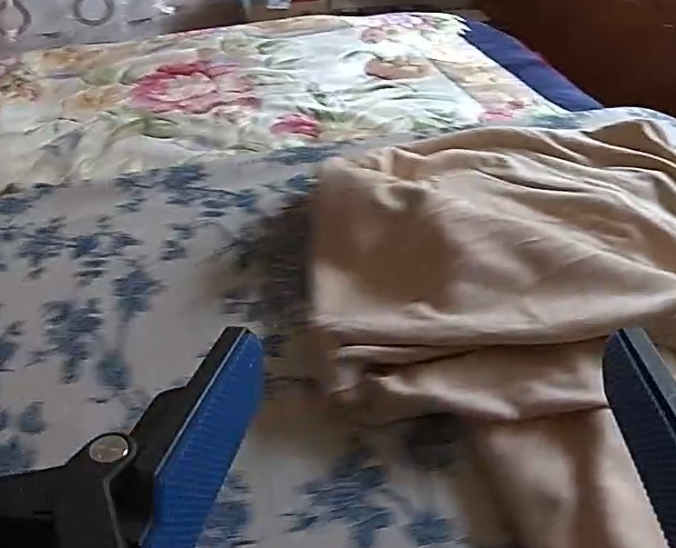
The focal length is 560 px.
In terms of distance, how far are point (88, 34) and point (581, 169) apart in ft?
6.066

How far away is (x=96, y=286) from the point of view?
0.964 ft

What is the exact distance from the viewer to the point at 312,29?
130.9 cm

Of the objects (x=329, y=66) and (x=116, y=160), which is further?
(x=329, y=66)

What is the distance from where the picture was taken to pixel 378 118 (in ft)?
3.192

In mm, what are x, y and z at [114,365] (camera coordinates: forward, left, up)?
(256, 109, -46)

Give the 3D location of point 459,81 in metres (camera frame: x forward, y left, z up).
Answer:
(1.109, -0.249, 0.401)

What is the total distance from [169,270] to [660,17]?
1581 mm

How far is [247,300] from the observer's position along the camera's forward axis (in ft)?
0.953

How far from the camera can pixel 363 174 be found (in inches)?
12.25

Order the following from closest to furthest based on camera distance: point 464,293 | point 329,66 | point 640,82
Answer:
point 464,293 < point 329,66 < point 640,82

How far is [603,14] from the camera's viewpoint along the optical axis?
1490mm

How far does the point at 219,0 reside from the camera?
1796 mm

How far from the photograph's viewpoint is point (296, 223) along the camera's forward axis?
33.7 cm

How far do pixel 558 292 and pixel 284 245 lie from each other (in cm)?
15.3

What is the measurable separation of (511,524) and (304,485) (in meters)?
0.082

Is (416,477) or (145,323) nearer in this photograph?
(416,477)

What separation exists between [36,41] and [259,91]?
1167 millimetres

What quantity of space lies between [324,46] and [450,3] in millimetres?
1120

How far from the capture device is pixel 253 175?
1.219ft

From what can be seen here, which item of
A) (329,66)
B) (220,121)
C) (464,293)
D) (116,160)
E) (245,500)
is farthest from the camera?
(329,66)

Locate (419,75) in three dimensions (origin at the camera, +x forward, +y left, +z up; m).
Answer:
(1.119, -0.166, 0.413)

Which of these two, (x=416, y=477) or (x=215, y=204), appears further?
(x=215, y=204)
